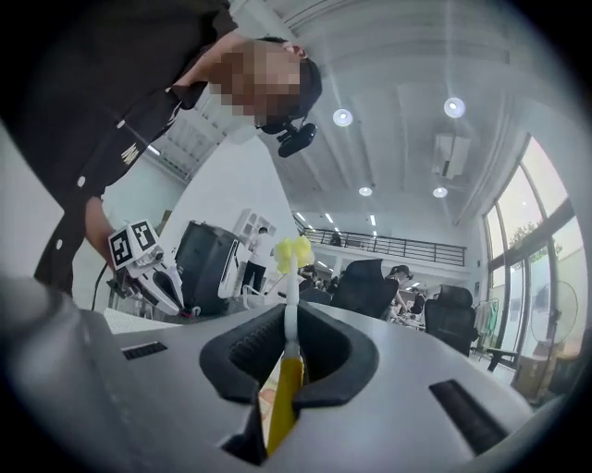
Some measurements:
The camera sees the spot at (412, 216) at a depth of 481.1 cm.
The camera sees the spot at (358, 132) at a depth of 367.5 cm.
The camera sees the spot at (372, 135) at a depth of 355.6 cm.
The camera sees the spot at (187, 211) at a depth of 154.7 cm.
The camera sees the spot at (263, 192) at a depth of 333.9 cm.
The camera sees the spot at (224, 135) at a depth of 203.5 cm.
